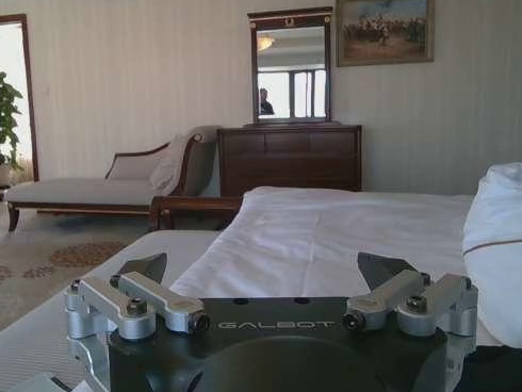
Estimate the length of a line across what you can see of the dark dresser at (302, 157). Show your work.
Physical size ≈ 113.1 cm
Edges: (220, 161), (362, 155)
Apparent size = √((362 - 220)² + (161 - 155)²) = 142 px
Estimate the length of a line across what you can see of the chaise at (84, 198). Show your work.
Physical size ≈ 191.6 cm
Edges: (10, 223), (214, 157)
Apparent size = √((214 - 10)² + (223 - 157)²) = 214 px
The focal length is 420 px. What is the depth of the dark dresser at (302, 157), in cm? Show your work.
Depth = focal length × physical size / apparent size = 420 × 113.1 / 142 = 334.5 cm
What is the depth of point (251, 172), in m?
3.436
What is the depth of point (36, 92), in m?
4.279
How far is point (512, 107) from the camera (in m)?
3.398
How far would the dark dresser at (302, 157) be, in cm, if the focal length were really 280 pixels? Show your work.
Depth = focal length × physical size / apparent size = 280 × 113.1 / 142 = 223.0 cm
